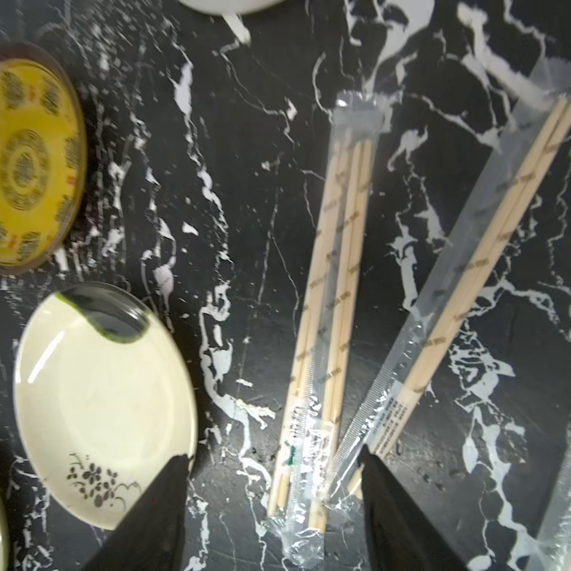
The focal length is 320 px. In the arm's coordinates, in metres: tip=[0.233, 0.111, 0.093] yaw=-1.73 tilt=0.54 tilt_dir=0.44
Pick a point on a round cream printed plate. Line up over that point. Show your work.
Round cream printed plate: pixel (103, 391)
Spot straight below the gripper: (326, 388)
Error right in the image: about -0.151 m
Error up in the image: about -0.016 m
Image right, in the arm's axes = (cos(yaw), sin(yaw)) = (cos(-1.73), sin(-1.73)) = (-0.159, -0.987)
Image up, in the arm's axes = (-sin(yaw), cos(yaw)) = (0.987, -0.159)
Move = error right * image right + error up * image up = -0.151 * (-0.159, -0.987) + (-0.016) * (0.987, -0.159) = (0.008, 0.152) m
New position = tip + move = (0.233, 0.111) + (0.008, 0.152) = (0.241, 0.263) m
Distance to move = sqrt(0.008^2 + 0.152^2) = 0.152 m
Lined up already (within 0.02 m)? 0.152 >= 0.02, so no
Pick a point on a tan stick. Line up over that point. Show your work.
Tan stick: pixel (335, 177)
Spot straight below the gripper: (326, 388)
Error right in the image: about 0.004 m
Error up in the image: about 0.103 m
Image right, in the arm's axes = (cos(yaw), sin(yaw)) = (cos(-1.73), sin(-1.73)) = (-0.159, -0.987)
Image up, in the arm's axes = (-sin(yaw), cos(yaw)) = (0.987, -0.159)
Move = error right * image right + error up * image up = 0.004 * (-0.159, -0.987) + 0.103 * (0.987, -0.159) = (0.101, -0.020) m
New position = tip + move = (0.233, 0.111) + (0.101, -0.020) = (0.334, 0.091) m
Distance to move = sqrt(0.101^2 + (-0.020)^2) = 0.103 m
Lined up already (within 0.02 m)? 0.103 >= 0.02, so no
